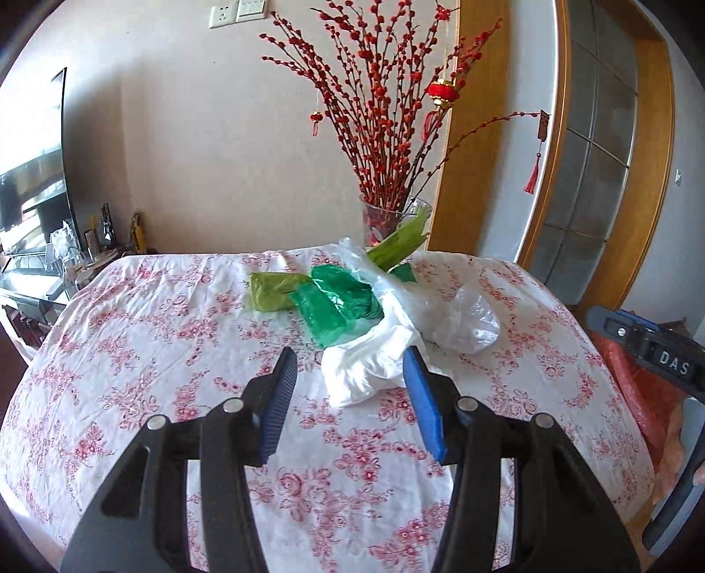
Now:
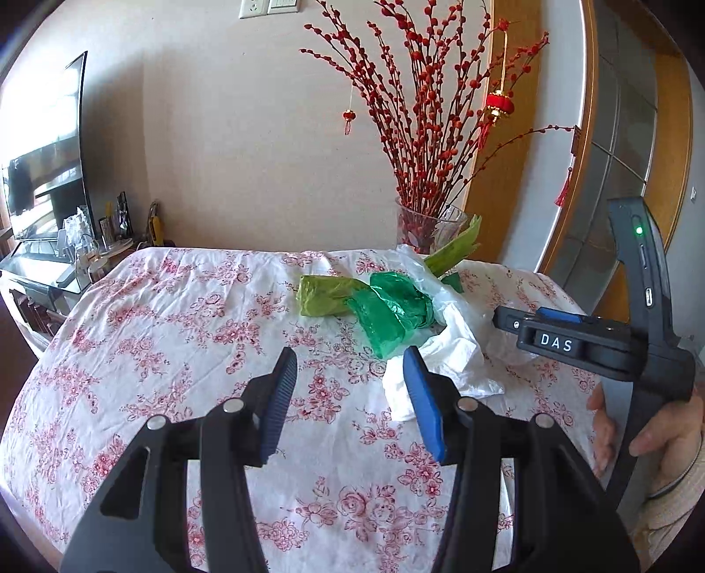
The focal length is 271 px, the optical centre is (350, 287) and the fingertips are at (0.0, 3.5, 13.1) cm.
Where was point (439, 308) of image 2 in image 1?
[379, 297]
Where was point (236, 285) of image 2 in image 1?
[200, 286]
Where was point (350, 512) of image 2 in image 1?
[286, 492]
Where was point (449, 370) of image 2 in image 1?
[386, 357]
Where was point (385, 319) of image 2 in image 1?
[326, 310]
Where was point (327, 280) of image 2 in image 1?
[274, 276]
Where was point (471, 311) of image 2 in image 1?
[412, 299]
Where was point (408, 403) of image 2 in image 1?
[347, 389]
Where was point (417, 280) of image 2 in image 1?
[353, 270]
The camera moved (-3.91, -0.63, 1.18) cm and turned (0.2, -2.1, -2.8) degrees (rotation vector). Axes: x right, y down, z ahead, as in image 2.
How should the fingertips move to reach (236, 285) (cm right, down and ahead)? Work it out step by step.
Same point in image 1: (200, 286)
Lens distortion: too large to triangulate
Depth by eye ≈ 26.4 cm
Right of the camera ≈ -11.8 cm
Down from the camera ≈ -0.2 cm
Offset = (right, down, depth) − fingertips = (-11.8, -0.2, 26.4) − (0.0, 3.5, 13.1) = (-11.8, -3.7, 13.3) cm
Between the fingers? no
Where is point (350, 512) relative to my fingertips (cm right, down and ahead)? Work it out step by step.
Same point in image 1: (286, 492)
Lens distortion: too large to triangulate
Depth by eye ≈ 11.4 cm
Right of the camera ≈ 0.0 cm
Down from the camera ≈ 12.7 cm
Offset = (right, down, depth) − fingertips = (0.0, 12.7, 11.4) − (0.0, 3.5, 13.1) = (0.0, 9.2, -1.7) cm
Between the fingers? no
